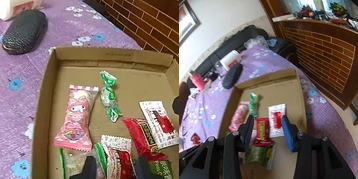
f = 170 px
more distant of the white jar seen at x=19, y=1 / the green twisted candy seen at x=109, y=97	the white jar
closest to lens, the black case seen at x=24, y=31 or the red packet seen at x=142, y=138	the red packet
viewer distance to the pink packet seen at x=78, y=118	0.183m
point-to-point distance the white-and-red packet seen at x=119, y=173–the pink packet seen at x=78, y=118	0.073m
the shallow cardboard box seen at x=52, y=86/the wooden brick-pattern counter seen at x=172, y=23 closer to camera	the shallow cardboard box
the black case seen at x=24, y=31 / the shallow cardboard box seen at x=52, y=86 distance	0.140m
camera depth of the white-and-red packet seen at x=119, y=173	0.144m
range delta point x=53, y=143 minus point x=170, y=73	-0.095m
